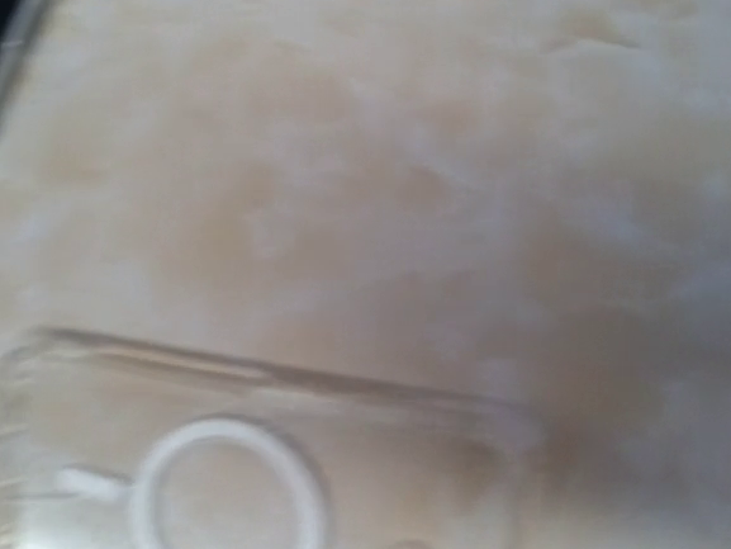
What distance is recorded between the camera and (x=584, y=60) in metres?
0.173

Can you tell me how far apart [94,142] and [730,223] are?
7.39 inches

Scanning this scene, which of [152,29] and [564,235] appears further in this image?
[152,29]

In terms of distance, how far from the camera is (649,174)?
0.167m

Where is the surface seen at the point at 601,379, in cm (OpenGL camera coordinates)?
(6.1, -2.7, -16.2)

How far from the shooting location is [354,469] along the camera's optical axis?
0.167 meters

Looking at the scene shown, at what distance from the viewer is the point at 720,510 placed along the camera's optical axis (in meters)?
0.152

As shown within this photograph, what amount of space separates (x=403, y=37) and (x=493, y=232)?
63 millimetres

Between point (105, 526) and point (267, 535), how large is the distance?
0.050 meters

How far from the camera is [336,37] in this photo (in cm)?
18.4

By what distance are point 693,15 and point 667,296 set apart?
0.274 ft

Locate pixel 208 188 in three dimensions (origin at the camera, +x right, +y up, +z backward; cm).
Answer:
(-4.5, 2.5, -18.3)

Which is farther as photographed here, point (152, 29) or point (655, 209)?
point (152, 29)

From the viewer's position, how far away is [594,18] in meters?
0.175

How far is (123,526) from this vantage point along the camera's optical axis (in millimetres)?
173

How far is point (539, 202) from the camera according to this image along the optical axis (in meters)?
0.170

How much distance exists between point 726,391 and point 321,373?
0.108m

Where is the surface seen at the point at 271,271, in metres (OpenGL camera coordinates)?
(-0.026, 0.001, -0.177)

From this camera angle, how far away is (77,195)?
0.189 metres

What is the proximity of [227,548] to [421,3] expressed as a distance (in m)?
0.165
